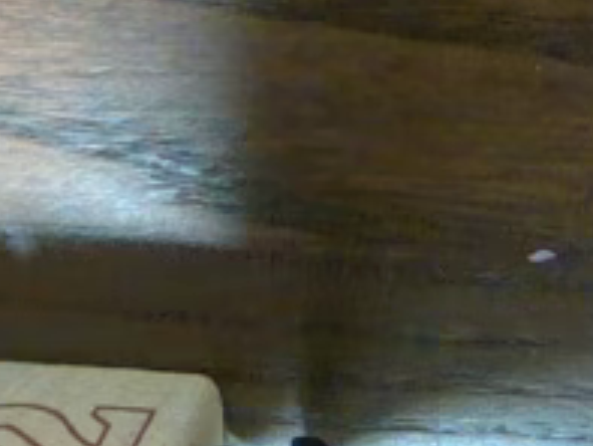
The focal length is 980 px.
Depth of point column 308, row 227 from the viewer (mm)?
96 millimeters, roughly.
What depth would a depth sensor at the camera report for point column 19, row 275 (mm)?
103 millimeters.
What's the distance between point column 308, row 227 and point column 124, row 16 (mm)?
Somewhere around 27 millimeters.
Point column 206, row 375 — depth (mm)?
About 103 millimeters.
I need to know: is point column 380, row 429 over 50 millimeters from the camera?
yes
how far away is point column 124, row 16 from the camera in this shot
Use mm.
Looks like 92 millimeters.
